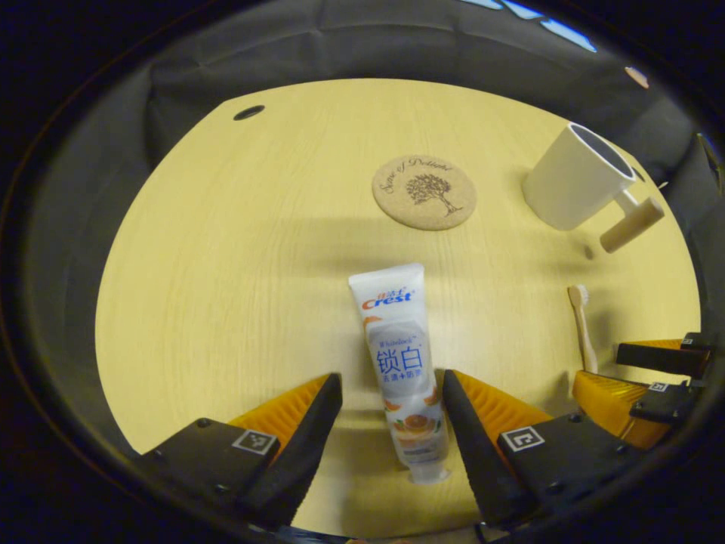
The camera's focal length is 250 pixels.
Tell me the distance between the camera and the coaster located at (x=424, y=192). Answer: Approximately 20.8 cm.
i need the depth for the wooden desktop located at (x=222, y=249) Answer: About 19.7 cm.
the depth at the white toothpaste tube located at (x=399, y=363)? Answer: Somewhere near 12.8 cm.
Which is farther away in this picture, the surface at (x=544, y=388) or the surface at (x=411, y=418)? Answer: The surface at (x=544, y=388) lies farther out.
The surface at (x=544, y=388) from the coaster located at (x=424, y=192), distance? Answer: roughly 23.4 cm
